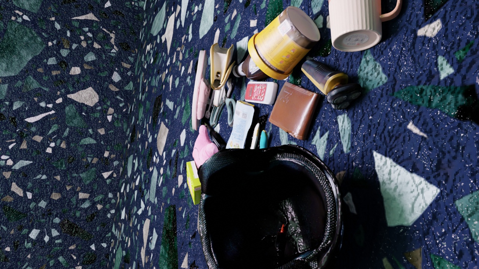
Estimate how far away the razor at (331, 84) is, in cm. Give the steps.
Edge pixels: (307, 60), (346, 107)
Physical span across the view ≈ 11.6 cm
Apparent span = √((346 − 307)² + (107 − 60)²) = 61 px
Focal length ≈ 340 px
Distance from the camera = focal length × physical span / apparent span = 340 × 11.6 / 61 = 64.7 cm
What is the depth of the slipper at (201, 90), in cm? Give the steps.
Edge pixels: (205, 50), (195, 130)
Physical span across the view ≈ 27.5 cm
Apparent span = √((205 − 195)² + (130 − 50)²) = 81 px
Distance from the camera = focal length × physical span / apparent span = 340 × 27.5 / 81 = 115.4 cm
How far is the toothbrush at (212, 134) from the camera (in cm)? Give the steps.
Edge pixels: (202, 119), (225, 148)
Physical span across the view ≈ 11.9 cm
Apparent span = √((225 − 202)² + (148 − 119)²) = 37 px
Distance from the camera = focal length × physical span / apparent span = 340 × 11.9 / 37 = 109.4 cm
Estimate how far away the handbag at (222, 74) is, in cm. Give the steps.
Edge pixels: (217, 43), (217, 106)
Physical span across the view ≈ 18.6 cm
Apparent span = 106 − 43 = 63 px
Distance from the camera = focal length × physical span / apparent span = 340 × 18.6 / 63 = 100.4 cm
